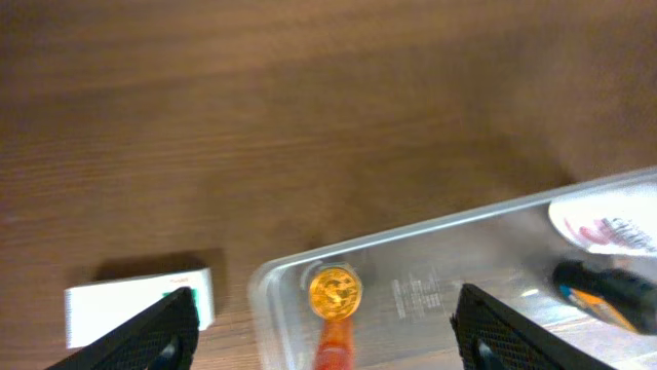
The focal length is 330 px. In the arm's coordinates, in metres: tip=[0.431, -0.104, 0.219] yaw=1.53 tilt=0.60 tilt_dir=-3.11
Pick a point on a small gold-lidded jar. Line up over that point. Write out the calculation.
Small gold-lidded jar: pixel (336, 287)
Where the gripper would land: (339, 255)
Offset right in the image ≈ -0.001 m
Offset up in the image ≈ -0.022 m
Image right, in the arm's axes = (cos(yaw), sin(yaw)) = (cos(1.53), sin(1.53)) = (0.041, 0.999)
Image up, in the arm's axes = (-sin(yaw), cos(yaw)) = (-0.999, 0.041)
Move = offset right · image right + offset up · image up = -0.001 · (0.041, 0.999) + (-0.022) · (-0.999, 0.041) = (0.022, -0.002) m
Target = tip + move = (0.431, -0.104) + (0.022, -0.002) = (0.453, -0.106) m
Distance to move = √(0.022² + (-0.002)²) = 0.022 m
Lined up already (within 0.02 m)? 0.022 ≥ 0.02, so no
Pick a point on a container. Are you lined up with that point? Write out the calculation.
Container: pixel (494, 247)
Where the gripper would land: (339, 255)
Offset right in the image ≈ 0.147 m
Offset up in the image ≈ 0.009 m
Image right, in the arm's axes = (cos(yaw), sin(yaw)) = (cos(1.53), sin(1.53)) = (0.041, 0.999)
Image up, in the arm's axes = (-sin(yaw), cos(yaw)) = (-0.999, 0.041)
Move = offset right · image right + offset up · image up = 0.147 · (0.041, 0.999) + 0.009 · (-0.999, 0.041) = (-0.003, 0.147) m
Target = tip + move = (0.431, -0.104) + (-0.003, 0.147) = (0.428, 0.043) m
Distance to move = √((-0.003)² + 0.147²) = 0.147 m
Lined up (within 0.02 m)? 0.147 ≥ 0.02, so no
